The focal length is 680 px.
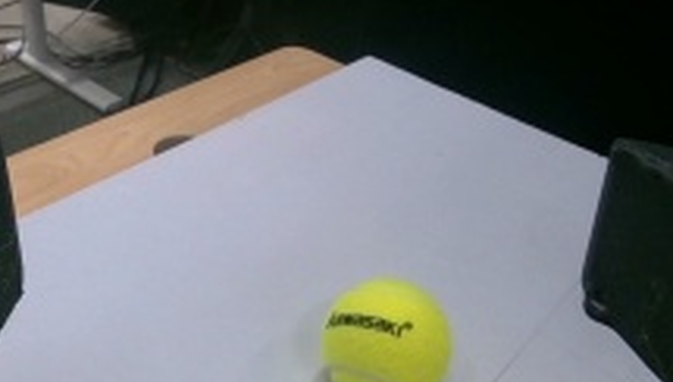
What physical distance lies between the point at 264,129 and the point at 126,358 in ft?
0.892

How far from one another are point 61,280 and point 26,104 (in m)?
1.672

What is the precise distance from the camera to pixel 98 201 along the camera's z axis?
0.464 metres

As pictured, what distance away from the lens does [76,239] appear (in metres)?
0.427

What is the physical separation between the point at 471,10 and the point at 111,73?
1157 millimetres

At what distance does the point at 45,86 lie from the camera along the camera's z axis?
6.484ft

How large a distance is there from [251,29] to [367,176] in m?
1.214

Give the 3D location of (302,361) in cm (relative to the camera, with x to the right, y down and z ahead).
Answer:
(-2.0, 9.6, 37.7)

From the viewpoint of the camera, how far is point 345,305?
1.133 feet

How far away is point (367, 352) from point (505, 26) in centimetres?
113.5

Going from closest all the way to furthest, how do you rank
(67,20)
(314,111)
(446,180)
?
(446,180), (314,111), (67,20)

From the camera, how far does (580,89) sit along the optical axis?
1.253m

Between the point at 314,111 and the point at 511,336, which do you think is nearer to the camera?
the point at 511,336

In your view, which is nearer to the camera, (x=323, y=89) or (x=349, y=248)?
(x=349, y=248)

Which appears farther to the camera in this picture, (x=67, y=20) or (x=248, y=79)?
(x=67, y=20)

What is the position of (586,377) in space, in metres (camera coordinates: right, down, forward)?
(0.144, 0.109, 0.406)

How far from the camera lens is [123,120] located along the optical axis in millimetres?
604

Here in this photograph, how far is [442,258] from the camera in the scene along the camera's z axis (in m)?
0.476

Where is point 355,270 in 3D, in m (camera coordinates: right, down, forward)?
(0.011, 0.053, 0.449)

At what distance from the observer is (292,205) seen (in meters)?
0.499

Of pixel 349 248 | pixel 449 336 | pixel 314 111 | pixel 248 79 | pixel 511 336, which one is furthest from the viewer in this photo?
pixel 248 79

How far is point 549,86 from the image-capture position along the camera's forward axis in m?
1.302

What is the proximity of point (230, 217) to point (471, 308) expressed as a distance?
172 millimetres
